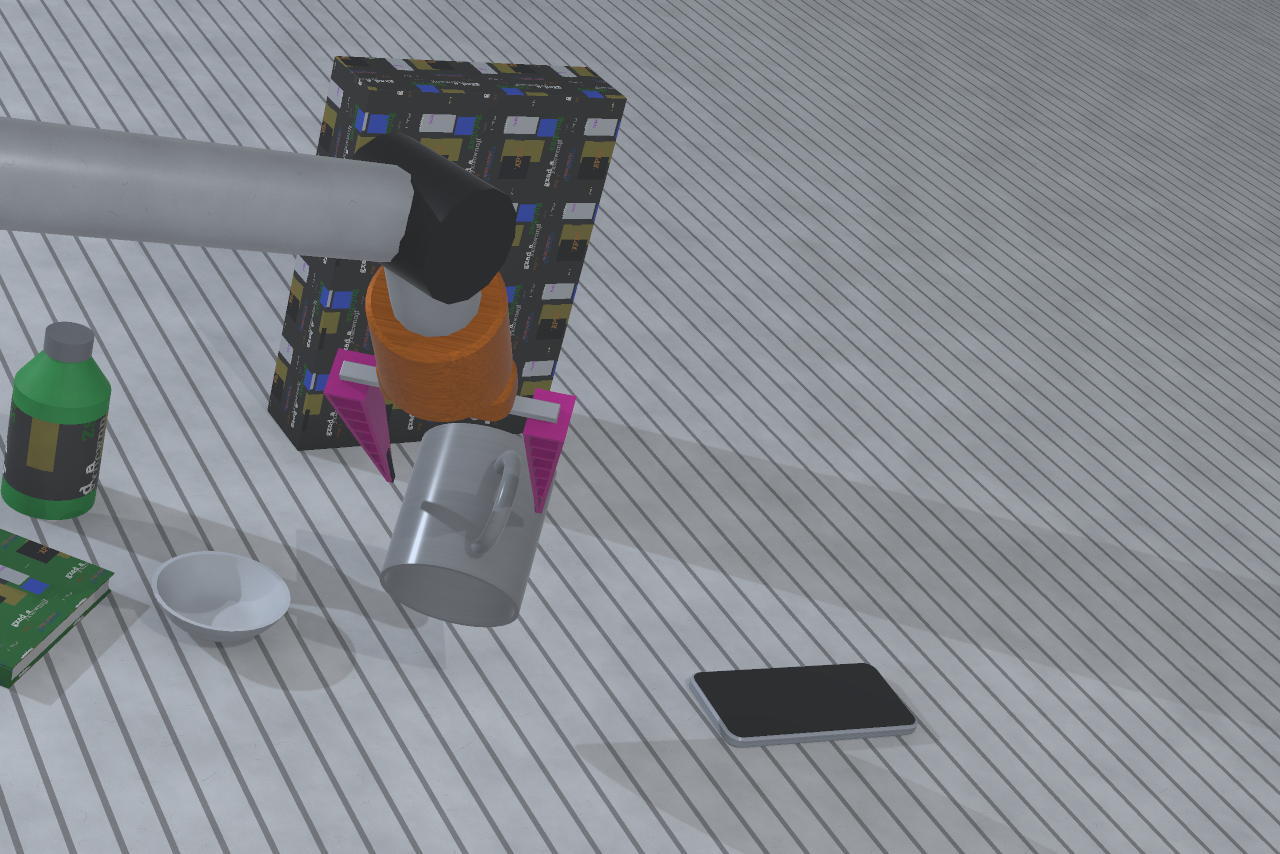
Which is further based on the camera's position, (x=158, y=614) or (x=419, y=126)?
(x=419, y=126)

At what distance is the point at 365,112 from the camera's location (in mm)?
1330

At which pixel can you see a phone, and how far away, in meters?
[801, 704], 1.319 meters

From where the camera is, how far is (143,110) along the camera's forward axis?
6.322ft

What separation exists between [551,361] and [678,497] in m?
0.142

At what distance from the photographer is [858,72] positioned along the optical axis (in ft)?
8.684

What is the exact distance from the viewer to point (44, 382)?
126.0cm

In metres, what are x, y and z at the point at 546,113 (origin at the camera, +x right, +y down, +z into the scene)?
(-0.066, -0.220, 1.408)

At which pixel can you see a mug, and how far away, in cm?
[465, 528], 116.0 cm

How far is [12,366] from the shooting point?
4.770 ft

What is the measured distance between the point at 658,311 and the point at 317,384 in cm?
47.2

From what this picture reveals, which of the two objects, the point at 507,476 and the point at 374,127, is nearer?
the point at 507,476

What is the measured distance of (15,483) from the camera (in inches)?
50.82

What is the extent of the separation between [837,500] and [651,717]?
37.3 cm

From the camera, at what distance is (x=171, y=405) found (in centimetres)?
146.3

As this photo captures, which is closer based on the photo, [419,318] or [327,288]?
[419,318]

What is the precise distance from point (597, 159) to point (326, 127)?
0.200 meters

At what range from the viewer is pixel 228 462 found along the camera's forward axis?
141.5cm

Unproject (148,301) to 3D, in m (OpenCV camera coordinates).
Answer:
(-0.390, -0.100, 1.593)
